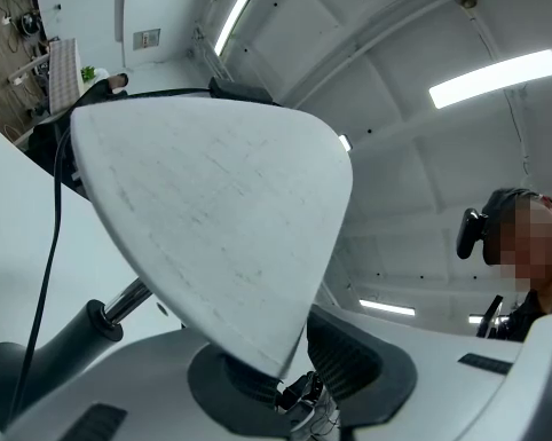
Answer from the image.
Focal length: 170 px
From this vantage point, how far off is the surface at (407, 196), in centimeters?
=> approx. 230.3 centimeters
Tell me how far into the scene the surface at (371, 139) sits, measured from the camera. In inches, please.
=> approx. 87.9 inches
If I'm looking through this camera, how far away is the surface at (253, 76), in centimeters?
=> approx. 280.7 centimeters
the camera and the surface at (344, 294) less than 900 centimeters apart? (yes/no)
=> yes
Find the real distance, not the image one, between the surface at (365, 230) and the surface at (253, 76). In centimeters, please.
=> approx. 386.2 centimeters
